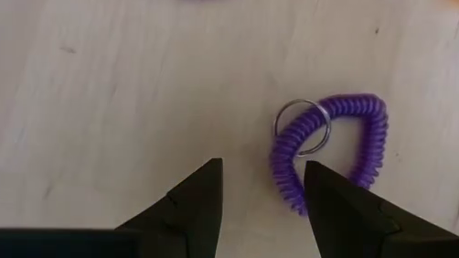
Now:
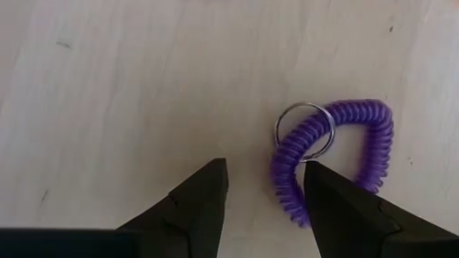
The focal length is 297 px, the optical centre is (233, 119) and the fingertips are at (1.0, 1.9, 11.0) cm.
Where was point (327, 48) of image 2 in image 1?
[316, 49]
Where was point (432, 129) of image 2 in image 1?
[420, 127]
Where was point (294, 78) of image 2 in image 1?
[284, 78]
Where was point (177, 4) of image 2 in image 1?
[172, 11]
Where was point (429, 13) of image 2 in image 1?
[414, 15]
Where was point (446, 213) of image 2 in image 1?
[435, 207]
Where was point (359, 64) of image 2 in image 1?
[345, 65]
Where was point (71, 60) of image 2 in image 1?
[74, 65]
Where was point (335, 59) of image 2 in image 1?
[322, 59]
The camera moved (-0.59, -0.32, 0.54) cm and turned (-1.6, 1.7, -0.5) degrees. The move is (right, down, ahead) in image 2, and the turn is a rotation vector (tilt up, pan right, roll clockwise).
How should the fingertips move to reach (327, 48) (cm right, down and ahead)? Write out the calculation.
Same point in image 1: (316, 49)
Lens distortion: small
With the camera's turn undone = (316, 49) rotated by (1.6, -1.7, 0.5) degrees = (308, 41)
Parallax in x = 308 - 327 = -19 px
Pixels from centre = 308 - 233 = 75 px
Depth = (focal length × move right - pixels from centre × move ahead) / parallax = (297 × (-0.59) - 75 × 0.54) / (-19) = (-175.23 - 40.5) / (-19) = -215.73 / (-19) = 11.4 cm
Right of the camera = (x - centre x) × depth / focal length = (327 - 233) × 11.4 / 297 = 3.6 cm
Down from the camera = (y - centre y) × depth / focal length = (48 - 119) × 11.4 / 297 = -2.7 cm
From the fingertips = (right, down, depth) - fingertips = (3.6, -2.7, 11.4) - (1.0, 1.9, 11.0) = (2.6, -4.6, 0.4) cm
Between the fingers? no
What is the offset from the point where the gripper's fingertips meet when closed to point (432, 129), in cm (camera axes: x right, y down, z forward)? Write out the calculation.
Same point in image 1: (420, 127)
Lens distortion: small
With the camera's turn undone = (420, 127) rotated by (1.6, -1.7, 0.5) degrees = (408, 120)
Parallax in x = 408 - 432 = -24 px
Pixels from centre = 408 - 233 = 175 px
Depth = (focal length × move right - pixels from centre × move ahead) / parallax = (297 × (-0.59) - 175 × 0.54) / (-24) = (-175.23 - 94.5) / (-24) = -269.73 / (-24) = 11.2 cm
Right of the camera = (x - centre x) × depth / focal length = (432 - 233) × 11.2 / 297 = 7.5 cm
Down from the camera = (y - centre y) × depth / focal length = (129 - 119) × 11.2 / 297 = 0.4 cm
From the fingertips = (right, down, depth) - fingertips = (7.5, 0.4, 11.2) - (1.0, 1.9, 11.0) = (6.5, -1.5, 0.2) cm
Between the fingers? no
